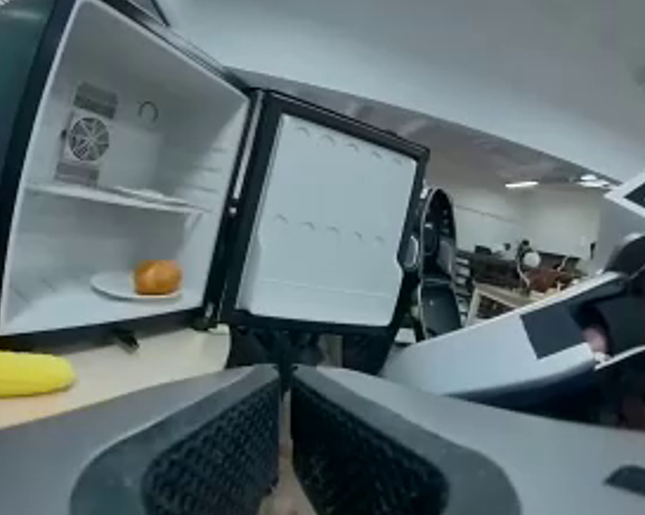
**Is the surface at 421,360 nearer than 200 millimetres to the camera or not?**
Yes

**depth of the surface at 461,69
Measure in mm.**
The surface at 461,69 sits about 2800 millimetres away.

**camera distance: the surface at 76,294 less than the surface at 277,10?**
Yes

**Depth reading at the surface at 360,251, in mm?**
740 millimetres.

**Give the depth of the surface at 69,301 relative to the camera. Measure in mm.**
Its depth is about 446 millimetres.

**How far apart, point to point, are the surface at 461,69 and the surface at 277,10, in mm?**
They're about 1712 millimetres apart.

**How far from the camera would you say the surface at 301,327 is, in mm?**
It's roughly 685 millimetres from the lens.

